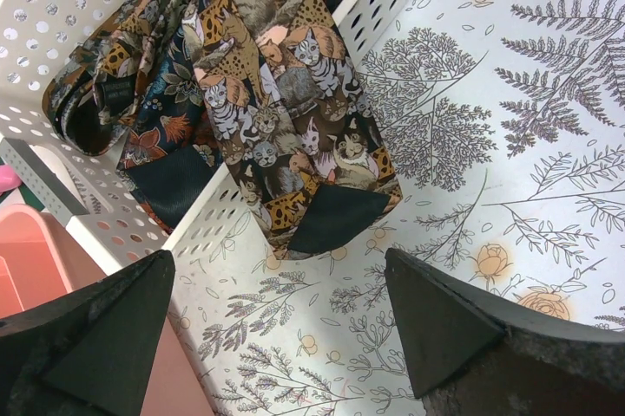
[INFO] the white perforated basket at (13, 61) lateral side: left
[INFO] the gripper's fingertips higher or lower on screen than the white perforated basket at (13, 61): lower
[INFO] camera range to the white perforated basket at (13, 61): 27.1 centimetres
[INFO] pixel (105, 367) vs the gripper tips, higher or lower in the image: lower
